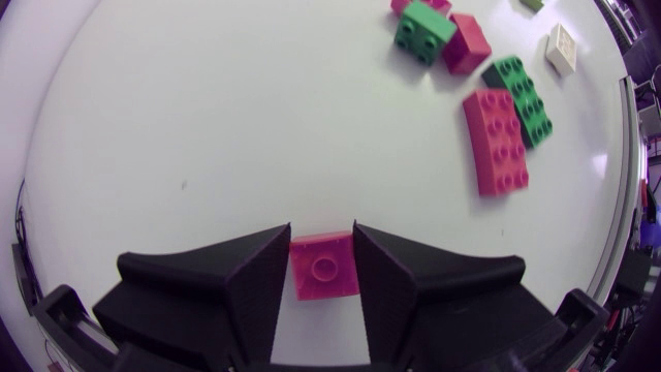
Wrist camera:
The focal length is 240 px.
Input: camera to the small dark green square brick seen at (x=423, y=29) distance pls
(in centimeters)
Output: The small dark green square brick seen at (x=423, y=29) has a depth from the camera of 10.8 cm.
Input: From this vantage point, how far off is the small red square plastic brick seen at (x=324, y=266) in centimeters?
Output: The camera's distance to the small red square plastic brick seen at (x=324, y=266) comes out to 10.8 cm.
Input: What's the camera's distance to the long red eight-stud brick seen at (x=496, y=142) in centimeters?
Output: In camera coordinates, the long red eight-stud brick seen at (x=496, y=142) has a depth of 10.7 cm.
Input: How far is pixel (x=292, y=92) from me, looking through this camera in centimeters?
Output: Relative to the camera, pixel (x=292, y=92) sits at a depth of 14.0 cm.
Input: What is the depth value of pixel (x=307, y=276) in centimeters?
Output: The estimated depth of pixel (x=307, y=276) from the camera is 10.8 cm.
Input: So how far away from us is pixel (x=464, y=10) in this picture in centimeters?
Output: The depth at pixel (x=464, y=10) is 13.7 cm.
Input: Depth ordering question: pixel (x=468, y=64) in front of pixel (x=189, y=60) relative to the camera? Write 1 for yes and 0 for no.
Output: 1
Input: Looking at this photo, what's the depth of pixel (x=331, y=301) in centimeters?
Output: The z-distance from the camera to pixel (x=331, y=301) is 12.5 cm.
